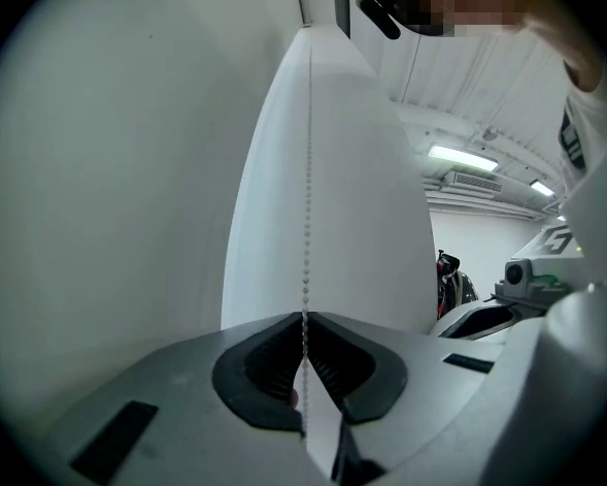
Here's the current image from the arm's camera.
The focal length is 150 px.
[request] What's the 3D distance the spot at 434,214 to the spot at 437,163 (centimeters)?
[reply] 95.6 cm
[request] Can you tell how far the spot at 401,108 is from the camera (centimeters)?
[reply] 105.8 cm
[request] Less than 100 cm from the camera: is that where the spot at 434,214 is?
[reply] no
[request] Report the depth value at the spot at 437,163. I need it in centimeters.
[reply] 167.4 cm
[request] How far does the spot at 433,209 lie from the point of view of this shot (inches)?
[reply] 88.6 in
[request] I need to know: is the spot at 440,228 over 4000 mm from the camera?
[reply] no
